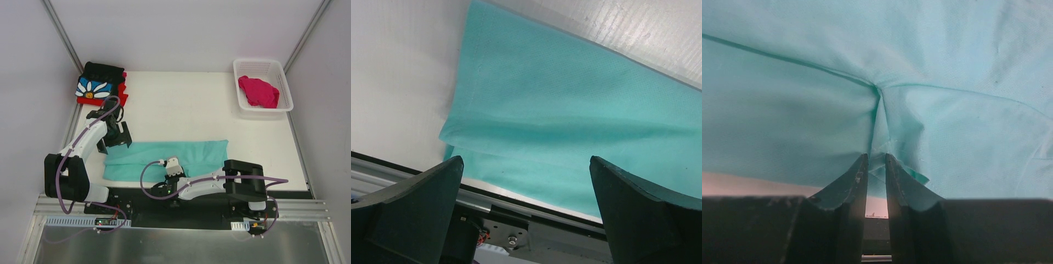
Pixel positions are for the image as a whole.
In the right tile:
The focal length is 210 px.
**Are my finger tips less than 73 millimeters off from the teal cloth at (811, 110)?
A. No
B. Yes**
B

